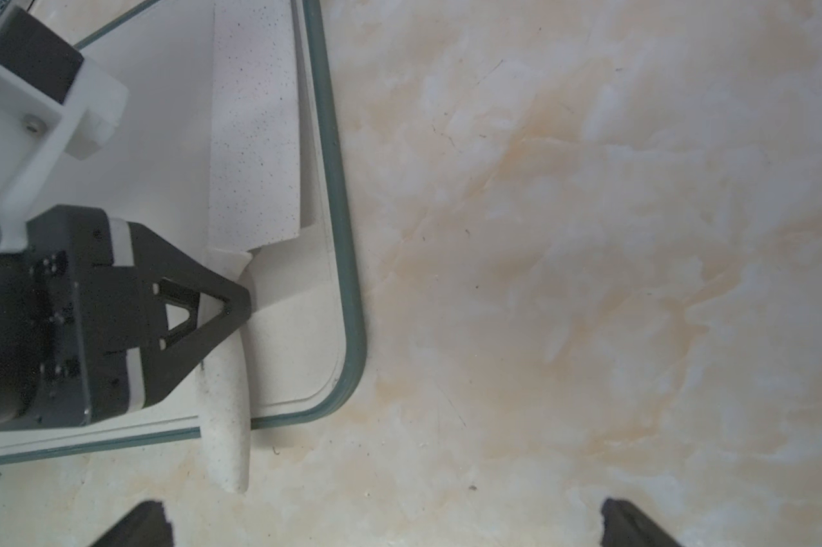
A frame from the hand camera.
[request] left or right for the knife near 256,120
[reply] Left
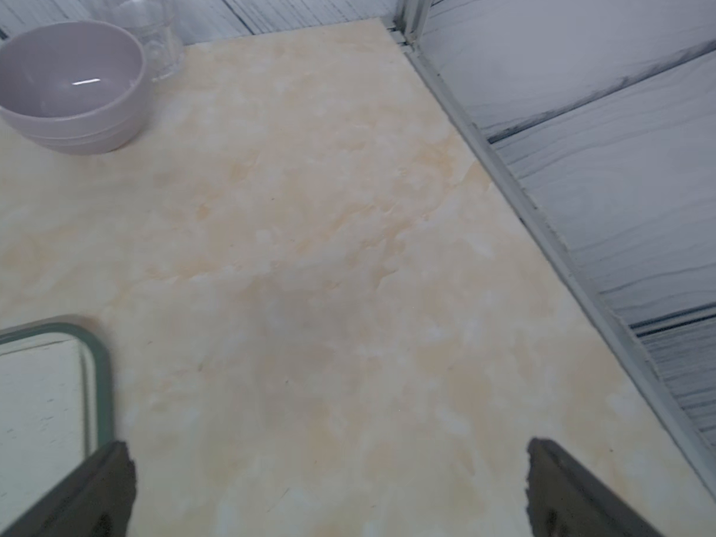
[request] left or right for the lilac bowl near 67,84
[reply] Left
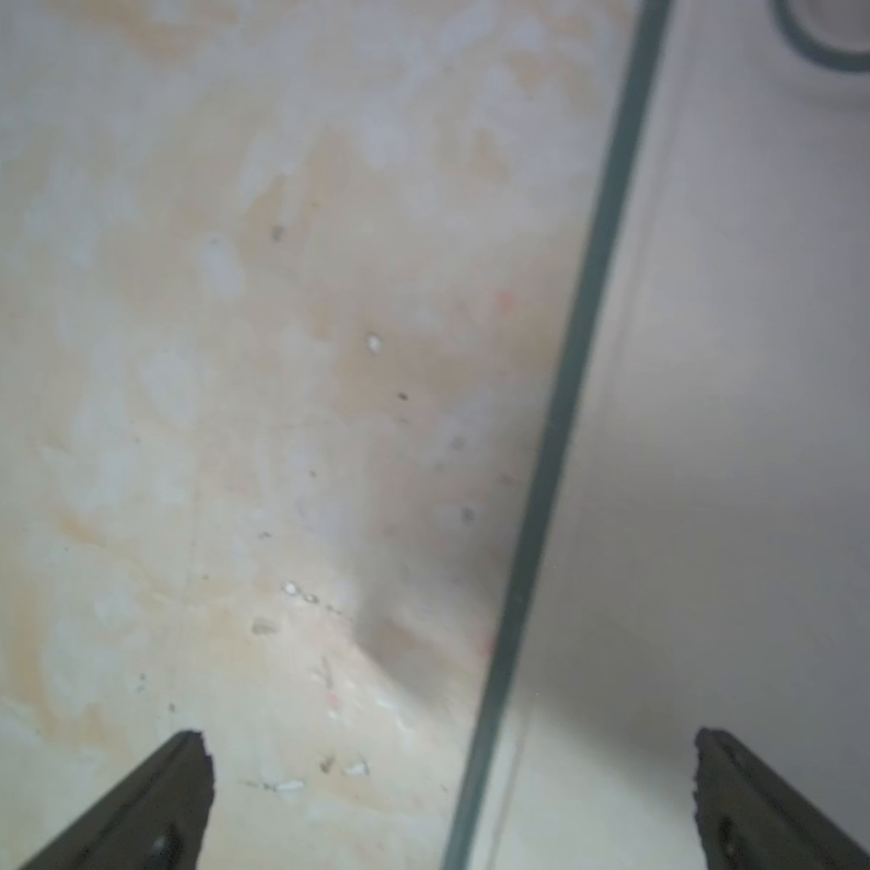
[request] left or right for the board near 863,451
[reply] Right
